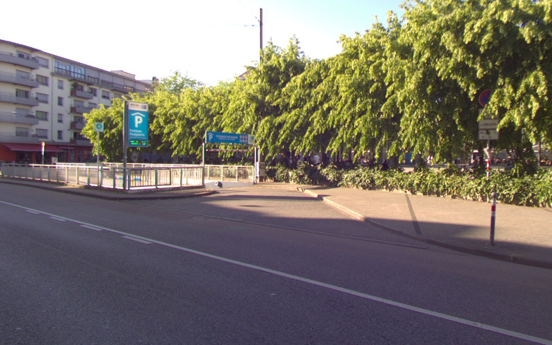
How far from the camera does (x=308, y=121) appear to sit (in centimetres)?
1974

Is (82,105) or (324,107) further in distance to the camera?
(82,105)

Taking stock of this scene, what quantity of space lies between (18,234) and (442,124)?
13.1 metres

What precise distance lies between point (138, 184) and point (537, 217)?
14611mm

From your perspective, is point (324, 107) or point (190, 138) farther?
point (190, 138)

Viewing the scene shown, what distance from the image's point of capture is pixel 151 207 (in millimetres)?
13511

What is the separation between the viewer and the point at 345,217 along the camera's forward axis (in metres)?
10.6

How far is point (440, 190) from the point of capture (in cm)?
1422

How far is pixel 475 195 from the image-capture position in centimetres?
1297

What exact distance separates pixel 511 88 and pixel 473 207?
3.58 metres

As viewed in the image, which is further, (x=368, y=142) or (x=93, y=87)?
(x=93, y=87)

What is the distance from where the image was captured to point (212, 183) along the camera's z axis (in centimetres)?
2489

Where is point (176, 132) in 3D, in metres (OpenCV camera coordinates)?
(-8.22, -3.22, 31.75)

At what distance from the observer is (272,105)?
73.1ft

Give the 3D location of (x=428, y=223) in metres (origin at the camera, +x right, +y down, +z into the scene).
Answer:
(3.59, 1.16, 8.96)

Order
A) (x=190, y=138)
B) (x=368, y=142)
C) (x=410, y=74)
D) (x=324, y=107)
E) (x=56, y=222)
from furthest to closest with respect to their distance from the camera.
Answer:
1. (x=190, y=138)
2. (x=324, y=107)
3. (x=368, y=142)
4. (x=410, y=74)
5. (x=56, y=222)

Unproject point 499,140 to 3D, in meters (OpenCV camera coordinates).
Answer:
(8.81, -1.23, 14.86)

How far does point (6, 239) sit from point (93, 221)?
2610mm

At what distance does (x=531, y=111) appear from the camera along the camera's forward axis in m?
10.9

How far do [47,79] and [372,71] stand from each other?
64536 mm

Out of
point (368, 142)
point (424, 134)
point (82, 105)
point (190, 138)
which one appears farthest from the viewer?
point (82, 105)

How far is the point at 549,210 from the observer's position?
1077 cm

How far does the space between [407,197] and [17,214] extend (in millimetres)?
12439
